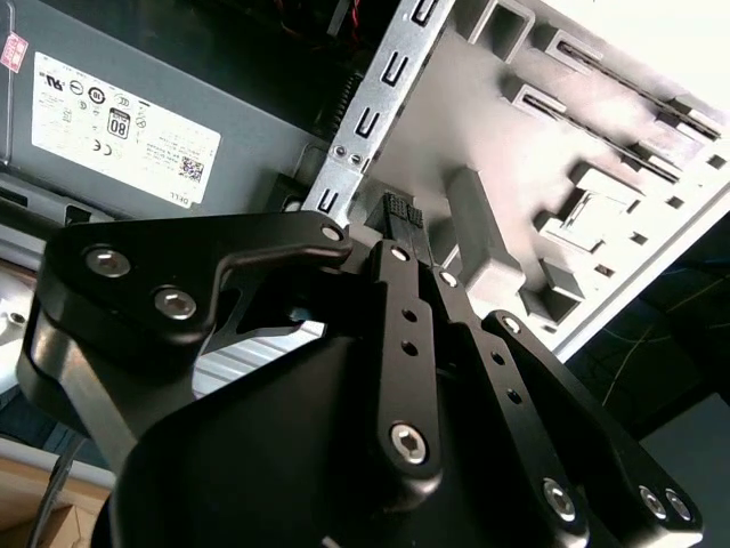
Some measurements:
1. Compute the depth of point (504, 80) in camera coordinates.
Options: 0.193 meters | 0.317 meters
0.317 meters
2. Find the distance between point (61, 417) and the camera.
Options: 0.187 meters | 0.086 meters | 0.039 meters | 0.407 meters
0.086 meters
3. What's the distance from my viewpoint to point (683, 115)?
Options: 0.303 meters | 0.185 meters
0.303 meters
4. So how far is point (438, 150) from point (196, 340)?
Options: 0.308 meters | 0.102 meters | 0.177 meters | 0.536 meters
0.308 meters
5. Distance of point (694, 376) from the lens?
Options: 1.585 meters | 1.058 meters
1.585 meters
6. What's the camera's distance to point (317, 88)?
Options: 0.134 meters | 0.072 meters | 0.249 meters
0.249 meters
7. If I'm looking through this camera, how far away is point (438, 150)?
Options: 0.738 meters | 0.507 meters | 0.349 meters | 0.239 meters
0.349 meters
